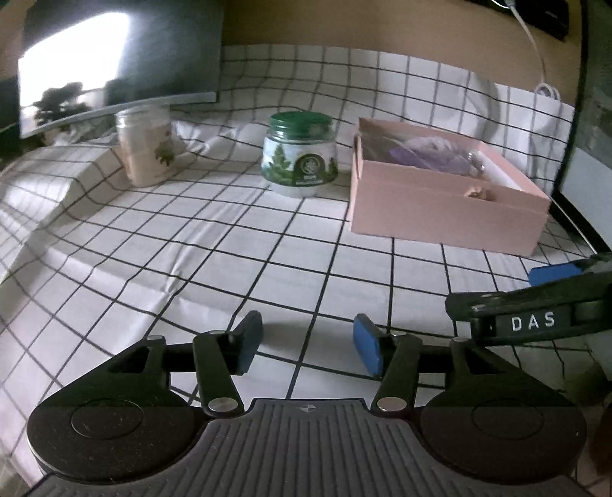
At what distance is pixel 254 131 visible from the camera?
40.3cm

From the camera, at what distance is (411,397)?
0.06m

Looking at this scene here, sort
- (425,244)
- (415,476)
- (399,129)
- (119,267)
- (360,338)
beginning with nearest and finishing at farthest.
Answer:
(415,476) < (360,338) < (119,267) < (425,244) < (399,129)

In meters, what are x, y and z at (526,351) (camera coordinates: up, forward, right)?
(-0.069, 0.154, 0.159)

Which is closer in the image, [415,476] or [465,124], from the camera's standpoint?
[415,476]

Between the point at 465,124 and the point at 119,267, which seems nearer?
the point at 119,267

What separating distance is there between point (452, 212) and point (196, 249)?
0.731 feet

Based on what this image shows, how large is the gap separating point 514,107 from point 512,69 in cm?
6.8

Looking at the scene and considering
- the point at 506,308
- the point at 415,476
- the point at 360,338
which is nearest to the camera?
the point at 415,476

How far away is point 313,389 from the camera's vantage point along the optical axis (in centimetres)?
14.1

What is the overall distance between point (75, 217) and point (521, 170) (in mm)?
656

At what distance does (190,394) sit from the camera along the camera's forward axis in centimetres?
13.3

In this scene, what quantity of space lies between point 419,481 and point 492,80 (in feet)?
1.68

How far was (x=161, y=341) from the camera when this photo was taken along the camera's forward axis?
88mm

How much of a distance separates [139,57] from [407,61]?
0.43 meters

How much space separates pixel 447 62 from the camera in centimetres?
33.5

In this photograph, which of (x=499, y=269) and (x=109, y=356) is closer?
(x=109, y=356)

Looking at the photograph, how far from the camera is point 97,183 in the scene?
0.31m

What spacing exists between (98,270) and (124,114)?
21.0cm

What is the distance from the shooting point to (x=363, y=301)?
0.633ft

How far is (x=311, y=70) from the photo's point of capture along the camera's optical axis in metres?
0.41

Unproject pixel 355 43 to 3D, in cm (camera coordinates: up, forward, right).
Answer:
(34.1, 36.5, 7.8)

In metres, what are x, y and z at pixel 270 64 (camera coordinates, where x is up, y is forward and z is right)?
(0.337, 0.422, -0.064)
